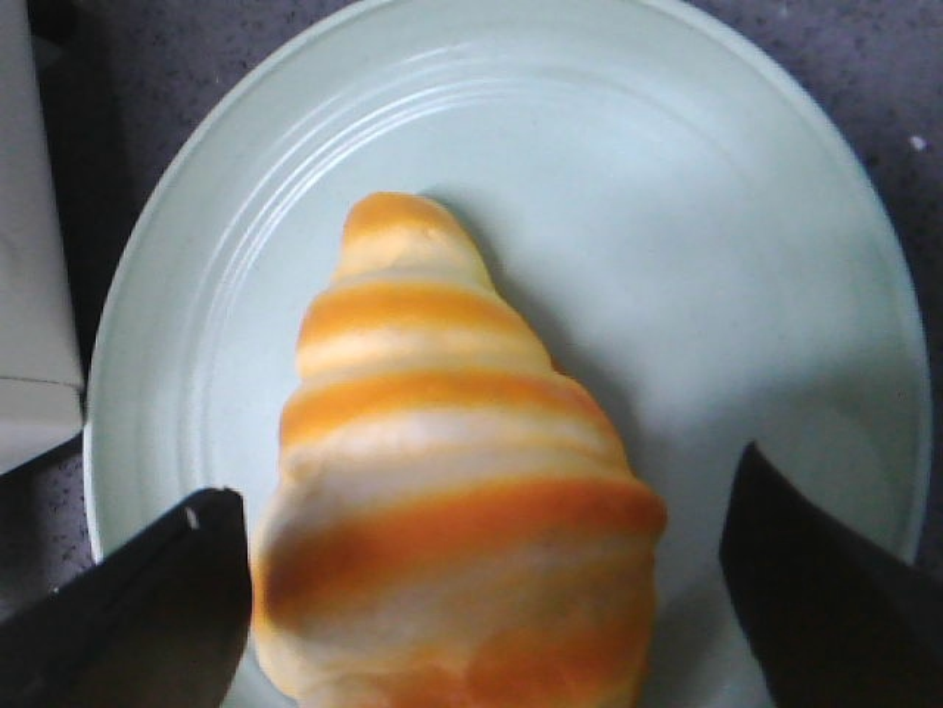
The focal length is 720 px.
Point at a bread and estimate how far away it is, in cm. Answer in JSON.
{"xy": [460, 530], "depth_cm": 11.2}
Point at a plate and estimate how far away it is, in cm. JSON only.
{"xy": [656, 192], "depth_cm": 16.5}
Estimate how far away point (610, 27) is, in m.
0.159
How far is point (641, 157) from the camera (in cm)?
16.7
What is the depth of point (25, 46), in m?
0.233
